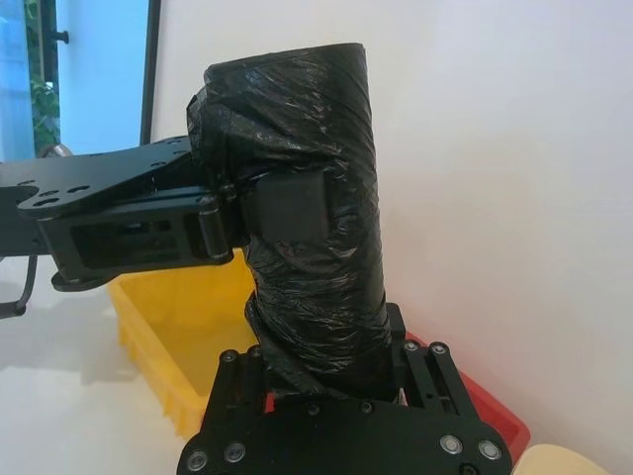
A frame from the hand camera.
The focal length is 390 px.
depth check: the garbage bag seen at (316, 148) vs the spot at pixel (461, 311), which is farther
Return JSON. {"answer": "spot at pixel (461, 311)"}
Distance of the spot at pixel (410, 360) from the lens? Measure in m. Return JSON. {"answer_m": 0.142}
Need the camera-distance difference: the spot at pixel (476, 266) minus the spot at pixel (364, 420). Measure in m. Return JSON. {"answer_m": 0.304}
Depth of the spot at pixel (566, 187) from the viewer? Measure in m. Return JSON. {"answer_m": 0.339}
